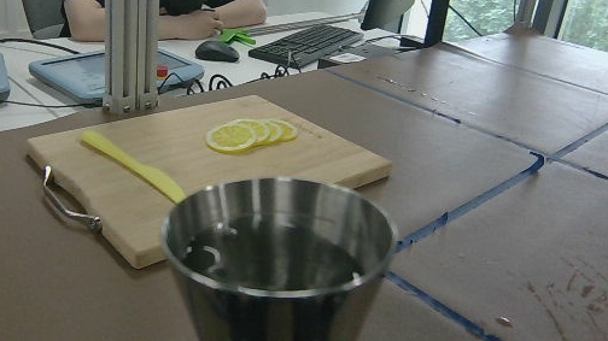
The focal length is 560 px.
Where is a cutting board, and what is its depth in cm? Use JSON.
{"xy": [164, 140], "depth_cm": 62.7}
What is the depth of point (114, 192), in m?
0.516
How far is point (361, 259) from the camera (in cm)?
19.6
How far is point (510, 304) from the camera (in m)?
0.450
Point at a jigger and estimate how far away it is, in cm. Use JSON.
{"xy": [258, 318], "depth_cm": 16.3}
